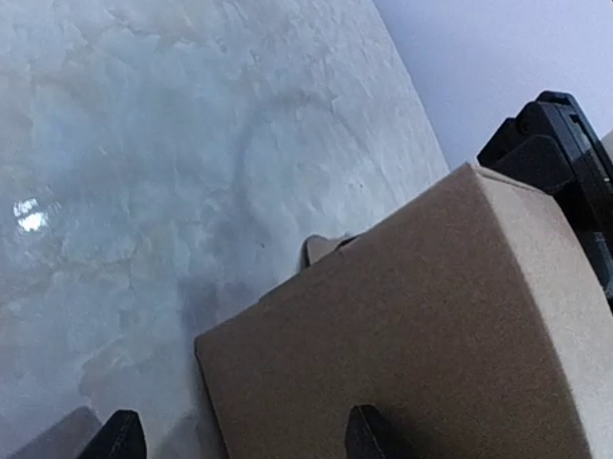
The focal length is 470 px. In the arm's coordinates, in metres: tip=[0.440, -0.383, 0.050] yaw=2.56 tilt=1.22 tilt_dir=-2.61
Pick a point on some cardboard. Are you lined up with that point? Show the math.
Cardboard: pixel (461, 320)
Where the gripper would land if lowered straight down: (136, 431)
Gap right in the picture: about 0.005 m
Gap up in the picture: about 0.015 m
Picture right, in the arm's axes = (cos(yaw), sin(yaw)) = (cos(2.56), sin(2.56)) = (-0.836, 0.549)
Picture up, in the arm's axes = (-sin(yaw), cos(yaw)) = (-0.549, -0.836)
Move = gap right * picture right + gap up * picture up = 0.005 * (-0.836, 0.549) + 0.015 * (-0.549, -0.836) = (-0.012, -0.010) m
Target = tip + move = (0.440, -0.383) + (-0.012, -0.010) = (0.428, -0.393) m
Distance to move = sqrt((-0.012)^2 + (-0.010)^2) = 0.016 m
Lined up (within 0.02 m)? 0.016 < 0.02, so yes
